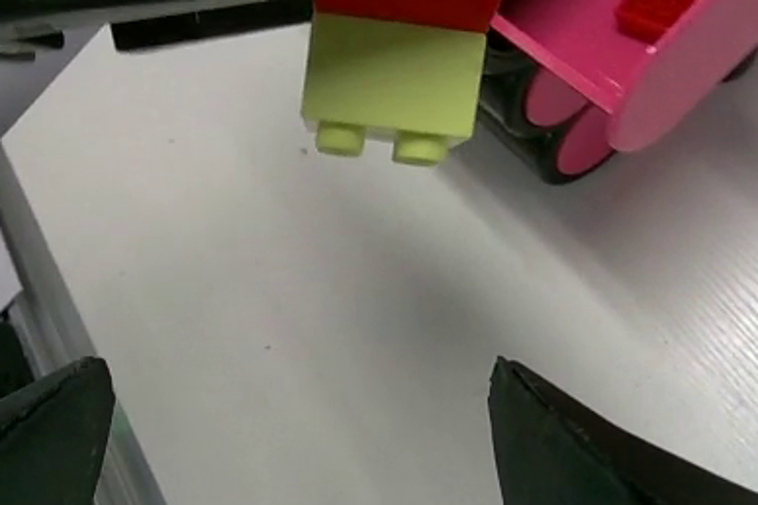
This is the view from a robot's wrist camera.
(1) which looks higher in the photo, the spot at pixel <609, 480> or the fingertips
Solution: The fingertips.
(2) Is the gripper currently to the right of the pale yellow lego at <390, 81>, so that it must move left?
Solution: No.
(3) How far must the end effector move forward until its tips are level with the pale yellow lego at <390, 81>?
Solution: About 3.7 centimeters.
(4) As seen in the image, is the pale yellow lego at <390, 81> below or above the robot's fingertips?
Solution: Above.
